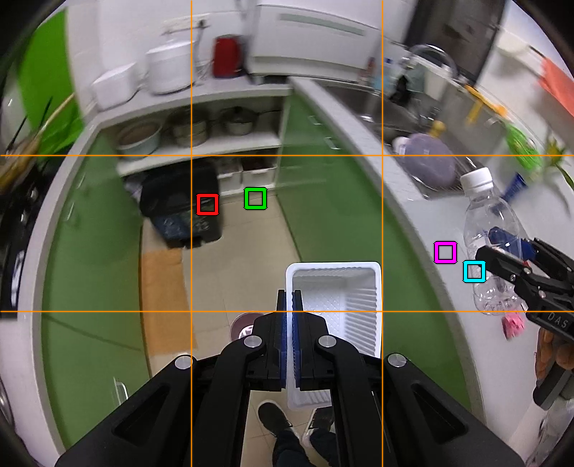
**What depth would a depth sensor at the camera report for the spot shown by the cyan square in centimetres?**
About 15.6 cm

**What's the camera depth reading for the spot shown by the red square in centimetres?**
About 95.1 cm

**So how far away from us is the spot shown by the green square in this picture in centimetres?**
About 145.5 cm

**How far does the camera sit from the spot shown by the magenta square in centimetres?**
About 37.3 cm

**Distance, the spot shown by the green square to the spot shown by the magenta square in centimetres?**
About 125.7 cm

